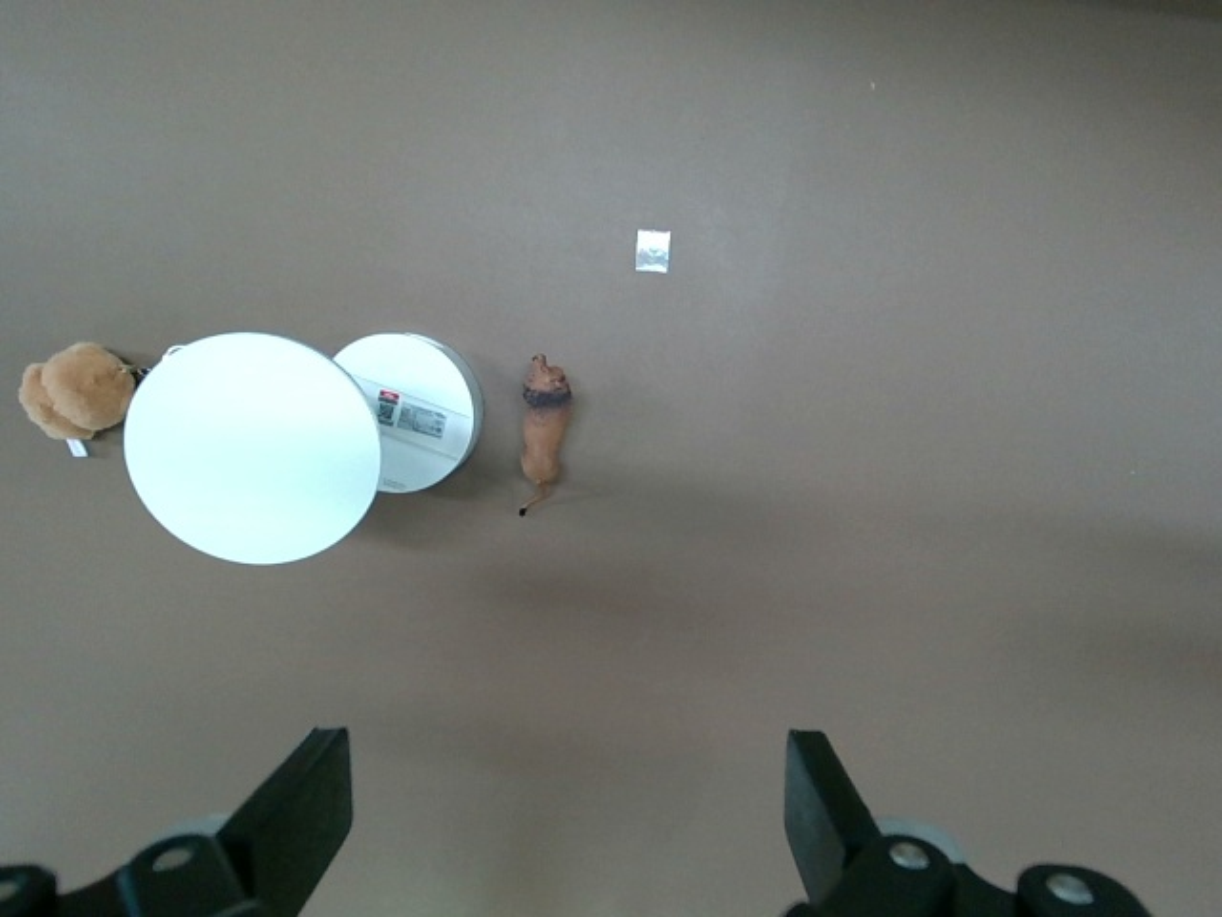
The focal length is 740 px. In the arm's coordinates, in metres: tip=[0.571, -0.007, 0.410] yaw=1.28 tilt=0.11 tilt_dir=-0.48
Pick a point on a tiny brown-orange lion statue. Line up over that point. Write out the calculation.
Tiny brown-orange lion statue: pixel (548, 396)
Where the gripper would land: (615, 439)
Error right in the image: about -0.042 m
Error up in the image: about 0.042 m
Image right, in the arm's axes = (cos(yaw), sin(yaw)) = (cos(1.28), sin(1.28)) = (0.287, 0.958)
Image up, in the arm's axes = (-sin(yaw), cos(yaw)) = (-0.958, 0.287)
Move = error right * image right + error up * image up = -0.042 * (0.287, 0.958) + 0.042 * (-0.958, 0.287) = (-0.052, -0.028) m
Goal = tip + move = (0.571, -0.007) + (-0.052, -0.028) = (0.519, -0.035) m
Length of the move = sqrt((-0.052)^2 + (-0.028)^2) = 0.059 m
Already lined up (within 0.02 m)? 0.059 >= 0.02, so no
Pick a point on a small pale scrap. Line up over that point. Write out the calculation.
Small pale scrap: pixel (652, 243)
Where the gripper would land: (615, 439)
Error right in the image: about 0.030 m
Error up in the image: about 0.146 m
Image right, in the arm's axes = (cos(yaw), sin(yaw)) = (cos(1.28), sin(1.28)) = (0.287, 0.958)
Image up, in the arm's axes = (-sin(yaw), cos(yaw)) = (-0.958, 0.287)
Move = error right * image right + error up * image up = 0.030 * (0.287, 0.958) + 0.146 * (-0.958, 0.287) = (-0.131, 0.071) m
Goal = tip + move = (0.571, -0.007) + (-0.131, 0.071) = (0.440, 0.064) m
Length of the move = sqrt((-0.131)^2 + 0.071^2) = 0.149 m
Already lined up (within 0.02 m)? 0.149 >= 0.02, so no
